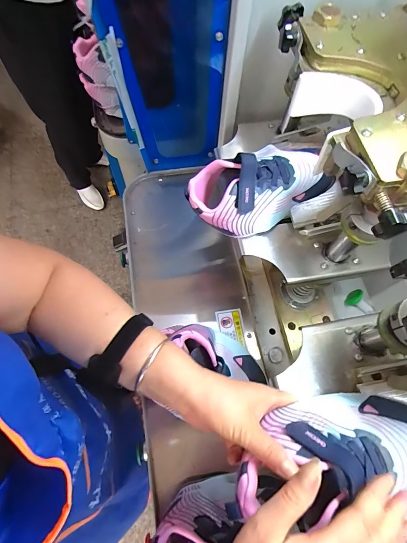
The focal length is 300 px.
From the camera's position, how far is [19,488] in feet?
0.806

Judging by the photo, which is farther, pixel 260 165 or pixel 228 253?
pixel 228 253

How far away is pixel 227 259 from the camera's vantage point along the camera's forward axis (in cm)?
83.7

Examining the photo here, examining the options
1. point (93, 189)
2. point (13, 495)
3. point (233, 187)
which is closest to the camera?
point (13, 495)

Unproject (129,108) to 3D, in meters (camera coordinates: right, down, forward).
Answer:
(-0.143, -0.315, 0.581)

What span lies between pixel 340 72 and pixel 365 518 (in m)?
0.449

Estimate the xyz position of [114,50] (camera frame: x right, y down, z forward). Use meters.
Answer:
(-0.134, -0.334, 0.454)

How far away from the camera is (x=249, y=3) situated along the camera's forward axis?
39.8cm

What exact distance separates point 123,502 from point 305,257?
65.3 centimetres

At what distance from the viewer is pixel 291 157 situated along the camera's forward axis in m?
0.440

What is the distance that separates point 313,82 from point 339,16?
80 millimetres

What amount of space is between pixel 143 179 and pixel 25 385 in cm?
55.6

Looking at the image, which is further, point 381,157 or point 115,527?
point 115,527

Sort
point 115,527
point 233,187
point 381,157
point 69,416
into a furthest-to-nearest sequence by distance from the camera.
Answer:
point 115,527 > point 233,187 > point 69,416 > point 381,157

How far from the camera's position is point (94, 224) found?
5.307ft

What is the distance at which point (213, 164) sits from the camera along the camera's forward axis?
1.425ft

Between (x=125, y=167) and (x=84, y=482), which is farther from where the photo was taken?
(x=125, y=167)

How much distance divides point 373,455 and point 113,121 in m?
0.880

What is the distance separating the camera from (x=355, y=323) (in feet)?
1.323

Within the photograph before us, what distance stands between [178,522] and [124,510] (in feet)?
1.223

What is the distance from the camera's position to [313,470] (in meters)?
0.231

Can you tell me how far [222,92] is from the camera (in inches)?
21.66

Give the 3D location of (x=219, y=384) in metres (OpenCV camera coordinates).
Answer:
(0.016, 0.114, 0.305)
